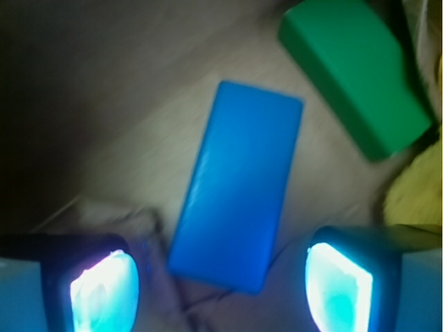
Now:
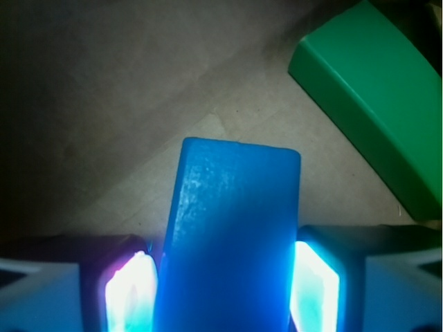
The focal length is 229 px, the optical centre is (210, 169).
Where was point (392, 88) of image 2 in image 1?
[356, 53]
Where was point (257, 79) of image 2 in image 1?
[252, 43]
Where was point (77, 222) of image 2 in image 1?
[107, 152]
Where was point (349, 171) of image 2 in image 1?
[320, 120]
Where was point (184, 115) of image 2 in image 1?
[191, 71]
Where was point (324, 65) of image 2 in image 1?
[303, 33]
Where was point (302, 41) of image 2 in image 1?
[287, 13]
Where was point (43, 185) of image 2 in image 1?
[82, 122]
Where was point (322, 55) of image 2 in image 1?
[301, 25]
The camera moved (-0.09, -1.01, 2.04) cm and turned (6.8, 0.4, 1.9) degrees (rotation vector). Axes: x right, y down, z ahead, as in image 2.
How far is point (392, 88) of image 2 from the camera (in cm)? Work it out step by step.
Same point in image 1: (356, 53)
Lens distortion: too large to triangulate
Depth ~ 5.5 cm
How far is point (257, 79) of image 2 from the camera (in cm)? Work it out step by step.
Same point in image 1: (252, 43)
Lens distortion: small
Corrected for the turn = (252, 43) rotated by (-6.8, -0.4, -1.9) degrees = (245, 75)
Disparity in x = 245 - 257 = -12 px
Pixels from centre = 245 - 210 = 35 px
Depth = (focal length * move right - pixels from centre * move ahead) / disparity = (229 * (-0.09) - 35 * 2.04) / (-12) = (-20.61 - 71.4) / (-12) = -92.01 / (-12) = 7.7 cm
